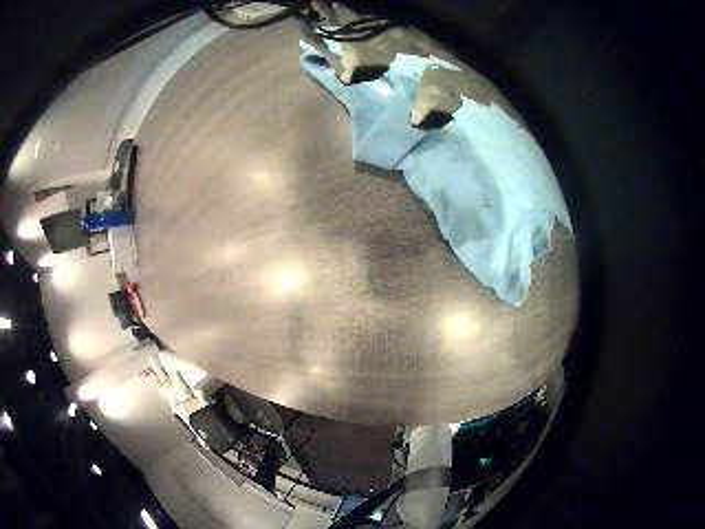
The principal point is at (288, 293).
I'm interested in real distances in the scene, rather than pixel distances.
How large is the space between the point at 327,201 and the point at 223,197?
0.517 feet

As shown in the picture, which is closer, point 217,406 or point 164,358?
point 217,406

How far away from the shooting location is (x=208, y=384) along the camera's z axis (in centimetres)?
117.6

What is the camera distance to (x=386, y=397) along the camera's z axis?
169 millimetres

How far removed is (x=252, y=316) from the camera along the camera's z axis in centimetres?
24.8

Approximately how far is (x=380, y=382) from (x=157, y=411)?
485.2cm

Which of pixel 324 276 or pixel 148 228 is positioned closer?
pixel 324 276

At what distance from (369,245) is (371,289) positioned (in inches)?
1.68

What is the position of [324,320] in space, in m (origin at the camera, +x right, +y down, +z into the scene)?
(0.044, 0.032, 0.186)

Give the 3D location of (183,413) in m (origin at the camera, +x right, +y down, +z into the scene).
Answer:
(-1.226, 1.432, 1.478)

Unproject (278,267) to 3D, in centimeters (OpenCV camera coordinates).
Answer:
(-1.0, -3.1, 19.9)

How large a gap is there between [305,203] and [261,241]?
2.85 inches

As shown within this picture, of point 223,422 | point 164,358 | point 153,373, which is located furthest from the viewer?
point 153,373

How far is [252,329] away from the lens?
0.842 feet

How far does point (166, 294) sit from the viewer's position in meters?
0.432

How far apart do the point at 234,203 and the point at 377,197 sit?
0.179 m

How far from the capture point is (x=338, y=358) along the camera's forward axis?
7.51 inches

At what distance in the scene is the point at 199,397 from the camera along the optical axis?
109.3 centimetres

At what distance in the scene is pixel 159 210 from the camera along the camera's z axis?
1.124 feet

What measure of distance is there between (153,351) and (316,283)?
4.731m

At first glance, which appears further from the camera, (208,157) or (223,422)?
(223,422)

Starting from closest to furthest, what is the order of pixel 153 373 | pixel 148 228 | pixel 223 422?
pixel 148 228
pixel 223 422
pixel 153 373

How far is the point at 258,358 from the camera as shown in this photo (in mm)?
271
